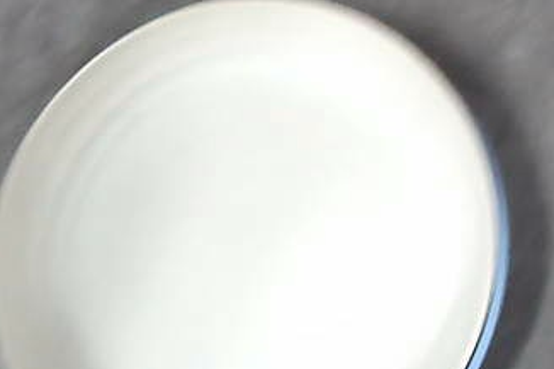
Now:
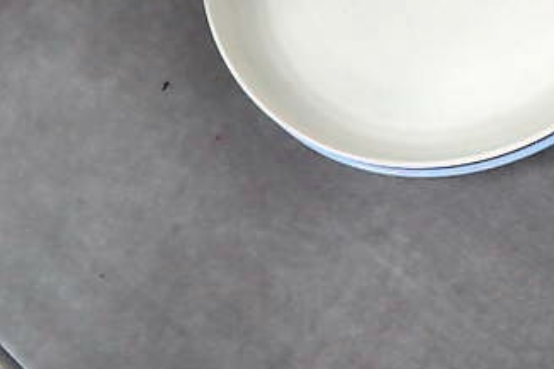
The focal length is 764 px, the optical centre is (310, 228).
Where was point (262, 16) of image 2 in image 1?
[76, 340]
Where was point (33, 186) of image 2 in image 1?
out of view
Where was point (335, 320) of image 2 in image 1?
out of view
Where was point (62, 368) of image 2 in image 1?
out of view
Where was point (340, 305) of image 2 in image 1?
out of view
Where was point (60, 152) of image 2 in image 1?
out of view
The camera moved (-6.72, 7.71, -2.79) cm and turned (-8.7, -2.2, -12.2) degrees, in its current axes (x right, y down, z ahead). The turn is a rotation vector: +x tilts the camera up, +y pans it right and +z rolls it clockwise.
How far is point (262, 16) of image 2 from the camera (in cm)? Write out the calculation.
Same point in image 1: (76, 340)
Lens distortion: small
Corrected for the turn = (76, 340) rotated by (8.7, 2.2, 12.2) degrees = (103, 176)
Disparity in y = 176 - 16 = 160 px
Pixels from centre = 176 - 228 = -52 px
Depth = (focal length * move down - pixels from centre * move ahead) / disparity = (764 * 7.71 - (-52) * (-2.79)) / 160 = (5890.44 - 145.08) / 160 = 5745.36 / 160 = 35.9 cm
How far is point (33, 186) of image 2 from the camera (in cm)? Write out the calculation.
Same point in image 1: out of view, so can't triangulate
Depth by eye: about 40.1 cm
